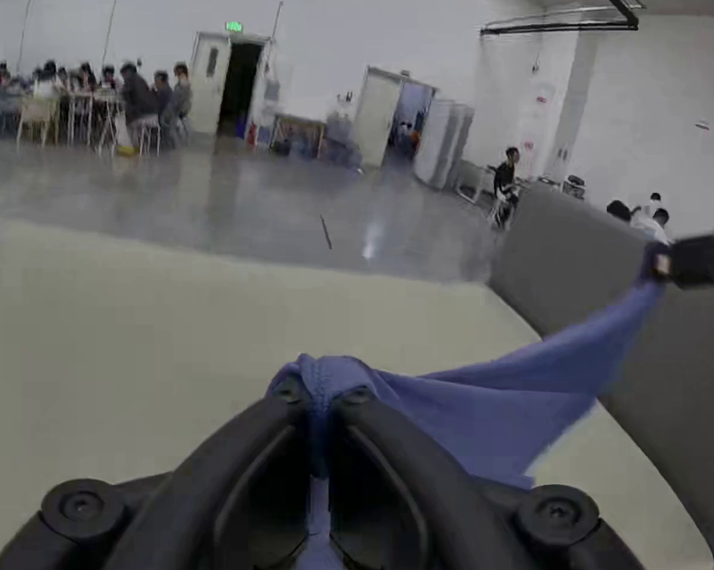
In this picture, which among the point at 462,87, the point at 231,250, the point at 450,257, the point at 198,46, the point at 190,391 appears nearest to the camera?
the point at 190,391

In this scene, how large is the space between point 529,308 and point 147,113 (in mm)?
4564

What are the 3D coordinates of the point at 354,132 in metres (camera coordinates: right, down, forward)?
(-0.010, -3.257, 6.679)

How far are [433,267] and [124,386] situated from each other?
267.3 centimetres

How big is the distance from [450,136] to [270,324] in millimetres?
6526

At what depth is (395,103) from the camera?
6542mm

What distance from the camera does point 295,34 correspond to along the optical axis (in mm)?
5224

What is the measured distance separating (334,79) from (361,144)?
154.6cm

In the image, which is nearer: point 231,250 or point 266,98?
point 231,250

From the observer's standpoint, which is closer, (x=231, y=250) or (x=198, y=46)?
(x=231, y=250)

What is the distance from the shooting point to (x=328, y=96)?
610.6 centimetres

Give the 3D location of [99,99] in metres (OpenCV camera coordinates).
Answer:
(-3.374, -2.326, 3.016)

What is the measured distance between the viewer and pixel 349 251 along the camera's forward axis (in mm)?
2729

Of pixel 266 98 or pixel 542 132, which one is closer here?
pixel 266 98

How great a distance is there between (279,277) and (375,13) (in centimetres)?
699.6

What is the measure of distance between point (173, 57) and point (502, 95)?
25.115 ft

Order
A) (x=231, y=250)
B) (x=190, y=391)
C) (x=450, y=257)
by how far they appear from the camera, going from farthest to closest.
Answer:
(x=450, y=257) > (x=231, y=250) > (x=190, y=391)

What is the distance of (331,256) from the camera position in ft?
8.276

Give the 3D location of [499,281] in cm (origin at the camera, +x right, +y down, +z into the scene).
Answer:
(61.1, -0.2, 137.2)

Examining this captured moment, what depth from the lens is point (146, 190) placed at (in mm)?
2699

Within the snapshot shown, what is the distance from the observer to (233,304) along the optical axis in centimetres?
88.6

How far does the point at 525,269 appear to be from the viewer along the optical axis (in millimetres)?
1235

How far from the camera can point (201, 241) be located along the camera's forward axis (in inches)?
84.53
